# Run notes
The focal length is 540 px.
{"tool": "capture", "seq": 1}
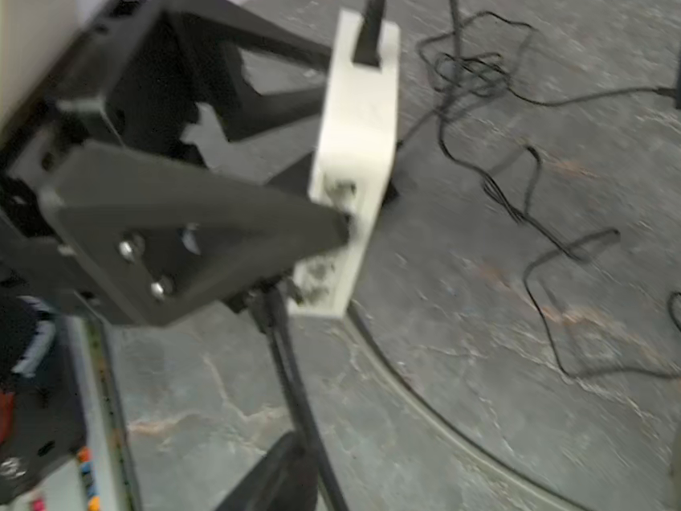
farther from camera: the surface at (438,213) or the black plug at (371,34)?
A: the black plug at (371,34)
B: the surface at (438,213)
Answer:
B: the surface at (438,213)
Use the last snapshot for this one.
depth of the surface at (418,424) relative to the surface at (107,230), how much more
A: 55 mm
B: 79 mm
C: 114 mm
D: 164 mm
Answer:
D: 164 mm
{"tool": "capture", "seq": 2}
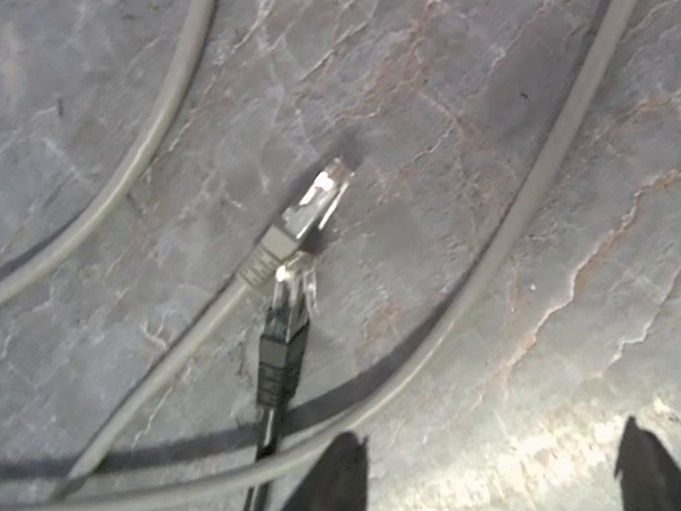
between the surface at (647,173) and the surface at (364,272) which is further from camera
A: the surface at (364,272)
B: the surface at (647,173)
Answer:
A: the surface at (364,272)
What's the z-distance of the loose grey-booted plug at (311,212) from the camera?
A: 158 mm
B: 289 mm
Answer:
A: 158 mm
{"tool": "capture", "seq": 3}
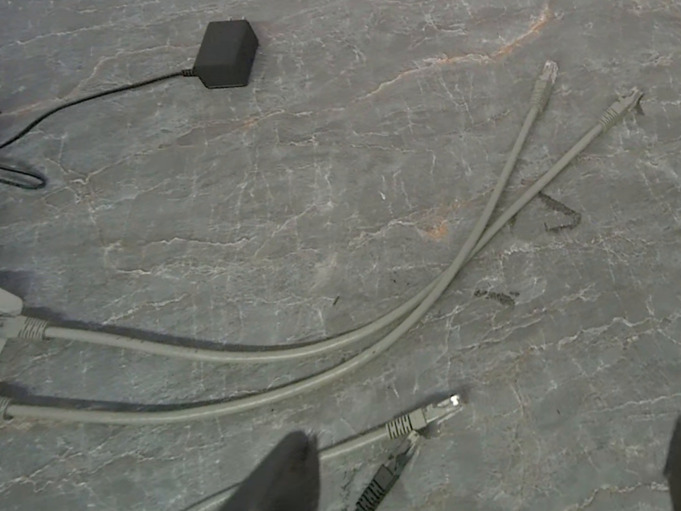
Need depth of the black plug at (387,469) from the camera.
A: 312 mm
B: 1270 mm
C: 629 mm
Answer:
A: 312 mm
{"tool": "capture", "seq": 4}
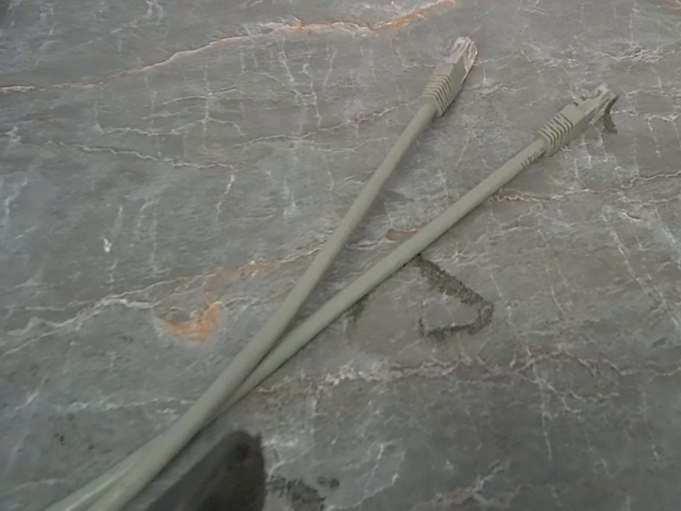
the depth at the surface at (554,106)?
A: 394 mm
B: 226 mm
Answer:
B: 226 mm
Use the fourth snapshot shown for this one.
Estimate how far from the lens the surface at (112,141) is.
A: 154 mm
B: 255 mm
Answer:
B: 255 mm
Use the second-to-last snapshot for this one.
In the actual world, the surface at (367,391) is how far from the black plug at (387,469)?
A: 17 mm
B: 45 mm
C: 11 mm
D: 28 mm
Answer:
B: 45 mm
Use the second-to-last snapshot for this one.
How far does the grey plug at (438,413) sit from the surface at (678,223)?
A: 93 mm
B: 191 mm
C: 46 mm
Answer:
B: 191 mm
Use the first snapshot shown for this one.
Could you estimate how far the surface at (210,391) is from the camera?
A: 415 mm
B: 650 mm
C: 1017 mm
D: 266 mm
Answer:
A: 415 mm
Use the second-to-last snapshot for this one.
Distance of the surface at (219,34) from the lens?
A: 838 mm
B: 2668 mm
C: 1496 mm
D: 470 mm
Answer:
D: 470 mm
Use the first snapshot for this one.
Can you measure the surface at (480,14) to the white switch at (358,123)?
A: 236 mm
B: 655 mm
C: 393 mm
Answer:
C: 393 mm
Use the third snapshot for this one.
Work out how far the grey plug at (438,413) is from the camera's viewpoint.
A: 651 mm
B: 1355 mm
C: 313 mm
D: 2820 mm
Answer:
C: 313 mm
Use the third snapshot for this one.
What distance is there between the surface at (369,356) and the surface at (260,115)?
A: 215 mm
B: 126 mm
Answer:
A: 215 mm
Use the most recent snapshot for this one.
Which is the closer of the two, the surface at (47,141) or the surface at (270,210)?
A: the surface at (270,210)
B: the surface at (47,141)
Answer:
A: the surface at (270,210)
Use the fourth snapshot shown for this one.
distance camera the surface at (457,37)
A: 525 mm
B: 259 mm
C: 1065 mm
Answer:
B: 259 mm
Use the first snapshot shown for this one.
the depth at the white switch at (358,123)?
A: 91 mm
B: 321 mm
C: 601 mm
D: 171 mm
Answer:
D: 171 mm
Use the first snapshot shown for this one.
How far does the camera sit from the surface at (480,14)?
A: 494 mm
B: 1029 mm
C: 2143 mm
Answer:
A: 494 mm
